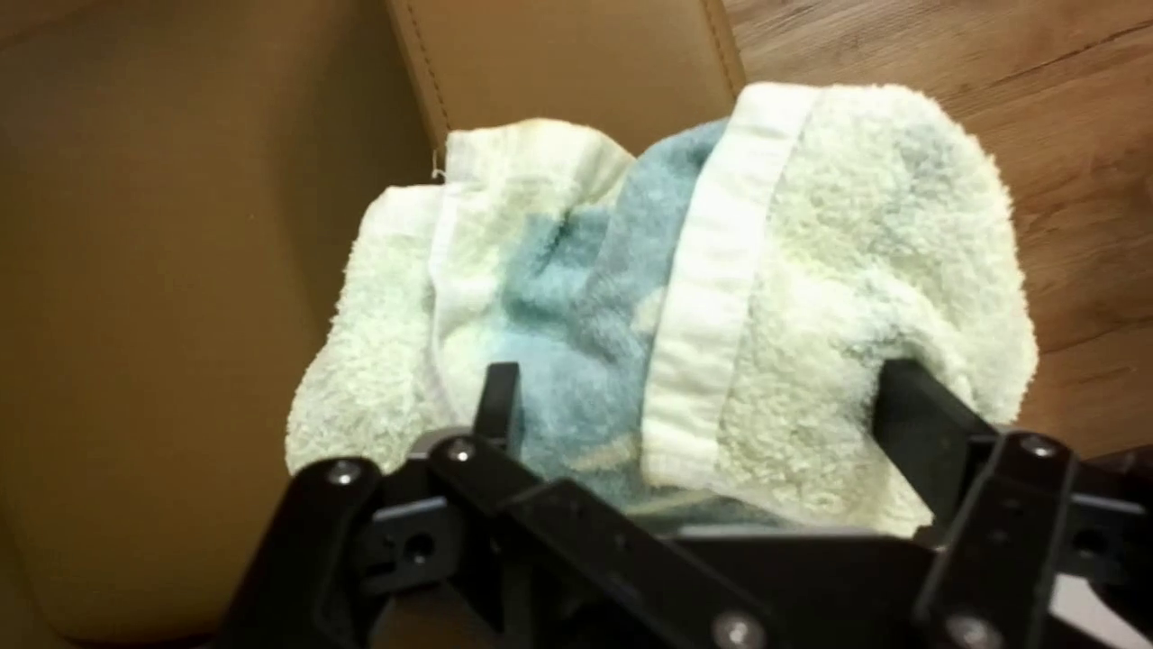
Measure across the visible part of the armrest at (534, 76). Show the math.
Physical size ≈ 11.0 cm
Opposite edges: (412, 76), (743, 76)
Apparent size = 743 - 412 = 331 px
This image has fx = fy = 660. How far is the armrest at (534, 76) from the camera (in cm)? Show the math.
Depth = focal length × physical size / apparent size = 660 × 11.0 / 331 = 21.9 cm
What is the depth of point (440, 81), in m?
0.221
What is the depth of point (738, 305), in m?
0.150
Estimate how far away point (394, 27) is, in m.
0.225
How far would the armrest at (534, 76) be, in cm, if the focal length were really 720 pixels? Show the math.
Depth = focal length × physical size / apparent size = 720 × 11.0 / 331 = 23.9 cm
